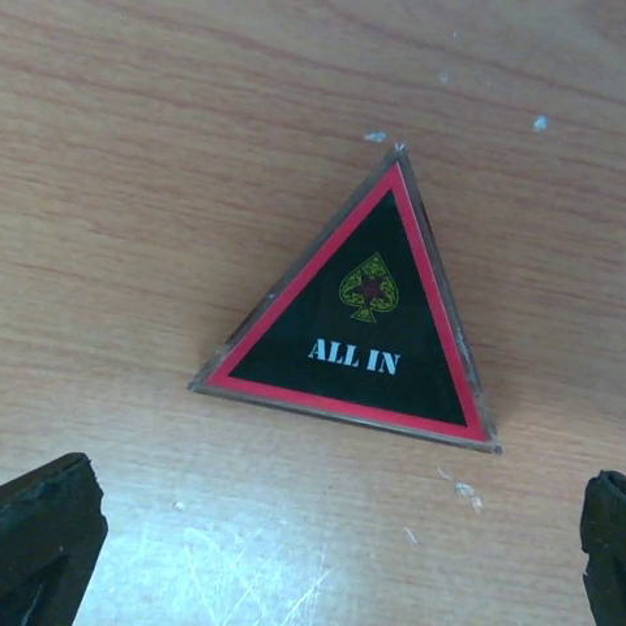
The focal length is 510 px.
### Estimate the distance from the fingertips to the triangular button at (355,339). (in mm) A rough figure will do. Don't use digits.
twenty-nine millimetres

